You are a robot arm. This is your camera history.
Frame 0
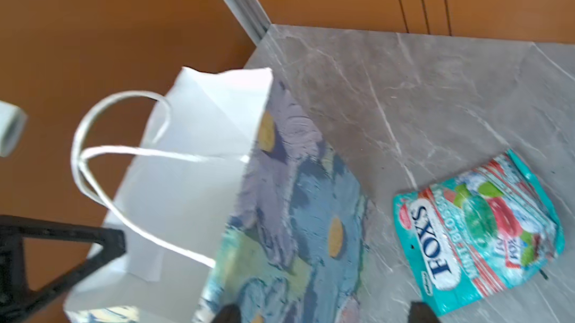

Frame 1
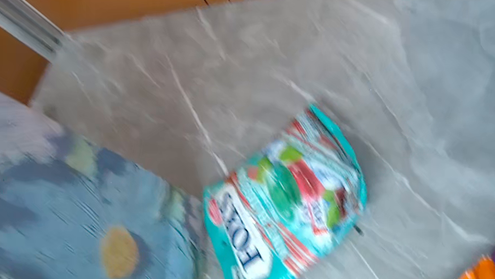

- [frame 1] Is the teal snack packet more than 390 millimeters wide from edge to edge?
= No.
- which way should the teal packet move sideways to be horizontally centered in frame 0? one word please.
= left
